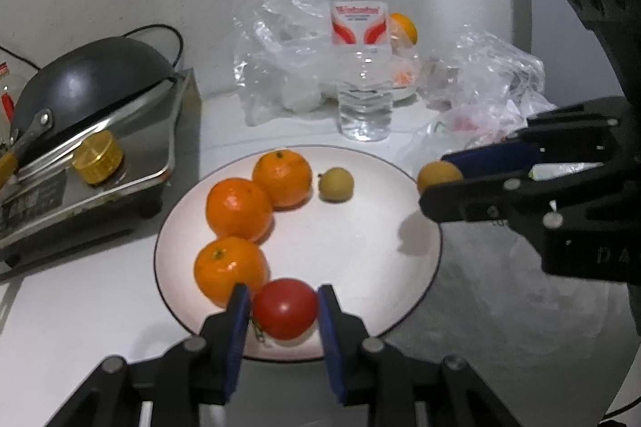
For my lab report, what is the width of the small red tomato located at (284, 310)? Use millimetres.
around 27 millimetres

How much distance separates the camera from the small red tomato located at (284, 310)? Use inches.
around 4.1 inches

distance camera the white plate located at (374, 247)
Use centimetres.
around 16.9 centimetres

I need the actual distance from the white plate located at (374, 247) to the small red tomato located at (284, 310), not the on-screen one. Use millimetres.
around 88 millimetres

